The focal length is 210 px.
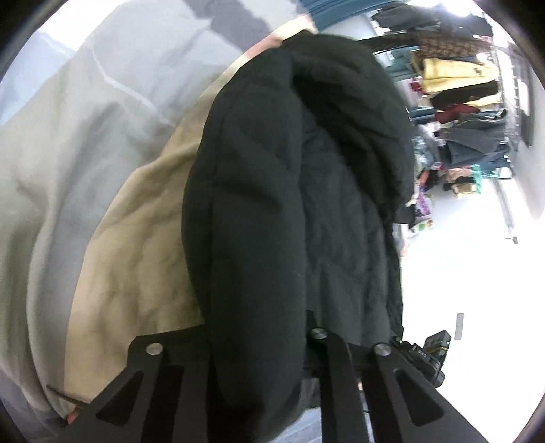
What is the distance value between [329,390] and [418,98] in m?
2.650

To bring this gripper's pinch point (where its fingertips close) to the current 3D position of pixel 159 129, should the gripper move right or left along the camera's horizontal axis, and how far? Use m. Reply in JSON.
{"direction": "left", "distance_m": 0.090}

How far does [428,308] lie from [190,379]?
2.136 meters

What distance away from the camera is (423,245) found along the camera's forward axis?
1.757 metres

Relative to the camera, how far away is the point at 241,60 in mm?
203

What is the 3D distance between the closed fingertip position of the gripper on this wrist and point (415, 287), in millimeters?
2103

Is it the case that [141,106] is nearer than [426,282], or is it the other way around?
[141,106]

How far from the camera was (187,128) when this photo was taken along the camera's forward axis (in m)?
0.146

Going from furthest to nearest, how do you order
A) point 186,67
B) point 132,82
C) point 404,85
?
point 404,85 → point 186,67 → point 132,82

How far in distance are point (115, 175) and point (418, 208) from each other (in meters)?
2.324

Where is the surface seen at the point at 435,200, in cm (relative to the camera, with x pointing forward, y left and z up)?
(179.4, -184.0, 42.0)

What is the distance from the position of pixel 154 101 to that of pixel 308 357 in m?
0.221

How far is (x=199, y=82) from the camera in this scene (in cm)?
16.6

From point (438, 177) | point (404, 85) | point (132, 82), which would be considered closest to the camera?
point (132, 82)

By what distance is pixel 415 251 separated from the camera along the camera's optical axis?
1.797 metres

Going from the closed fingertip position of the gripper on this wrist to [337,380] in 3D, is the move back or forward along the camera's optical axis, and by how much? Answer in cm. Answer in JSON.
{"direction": "back", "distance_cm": 7.6}

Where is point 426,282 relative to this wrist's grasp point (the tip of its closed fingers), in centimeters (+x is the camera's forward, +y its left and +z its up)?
(145.6, -150.5, -39.0)

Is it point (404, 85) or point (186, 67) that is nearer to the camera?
point (186, 67)

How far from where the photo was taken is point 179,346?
0.233 ft

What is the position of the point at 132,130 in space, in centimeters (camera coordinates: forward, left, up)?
(12.7, 11.1, 8.7)

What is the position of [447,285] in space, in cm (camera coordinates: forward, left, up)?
(142.9, -167.4, -44.6)

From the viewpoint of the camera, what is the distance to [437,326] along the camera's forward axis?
4.409 feet

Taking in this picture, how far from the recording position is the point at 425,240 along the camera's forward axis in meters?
1.756

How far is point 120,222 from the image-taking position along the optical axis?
4.23 inches

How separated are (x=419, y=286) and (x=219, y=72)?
2.167 meters

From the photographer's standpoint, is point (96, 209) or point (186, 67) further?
point (186, 67)
